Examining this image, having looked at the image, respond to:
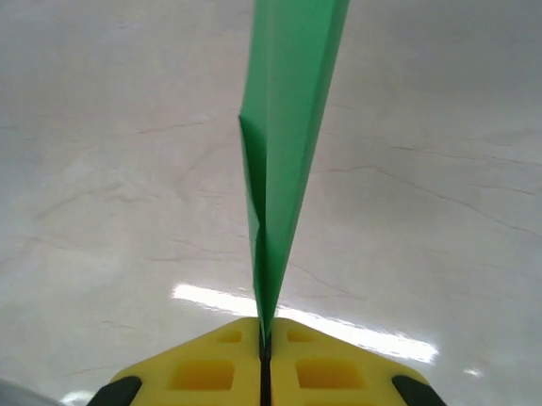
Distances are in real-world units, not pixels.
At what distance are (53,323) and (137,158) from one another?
17.9 centimetres

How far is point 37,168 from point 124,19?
150 mm

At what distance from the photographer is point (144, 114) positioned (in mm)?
276

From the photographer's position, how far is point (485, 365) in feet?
0.74

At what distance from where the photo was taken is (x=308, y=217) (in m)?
0.25

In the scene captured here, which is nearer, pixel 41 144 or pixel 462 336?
pixel 462 336

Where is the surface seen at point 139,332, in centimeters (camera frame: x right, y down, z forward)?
(-10.7, 10.6, 30.1)

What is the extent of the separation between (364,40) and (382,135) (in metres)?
0.06

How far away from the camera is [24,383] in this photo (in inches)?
13.82

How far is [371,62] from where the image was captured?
224mm

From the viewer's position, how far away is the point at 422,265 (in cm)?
22.9

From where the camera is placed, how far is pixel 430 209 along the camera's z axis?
224 millimetres

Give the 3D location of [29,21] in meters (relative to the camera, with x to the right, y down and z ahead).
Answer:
(-0.203, -0.153, 0.300)

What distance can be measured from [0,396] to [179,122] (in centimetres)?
33.9

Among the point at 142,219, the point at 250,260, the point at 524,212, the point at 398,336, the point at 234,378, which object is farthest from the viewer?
the point at 142,219

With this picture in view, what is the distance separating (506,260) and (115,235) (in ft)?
0.90

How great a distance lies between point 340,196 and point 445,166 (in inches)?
2.49

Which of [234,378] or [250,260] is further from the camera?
[250,260]

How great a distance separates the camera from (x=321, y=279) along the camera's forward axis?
0.25m

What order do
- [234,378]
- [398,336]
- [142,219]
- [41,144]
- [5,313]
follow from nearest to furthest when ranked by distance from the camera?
[234,378]
[398,336]
[142,219]
[41,144]
[5,313]

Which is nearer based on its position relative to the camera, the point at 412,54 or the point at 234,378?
the point at 234,378

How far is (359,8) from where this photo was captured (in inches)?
8.75

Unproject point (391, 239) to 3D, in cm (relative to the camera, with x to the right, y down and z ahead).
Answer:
(7.5, 2.3, 23.3)
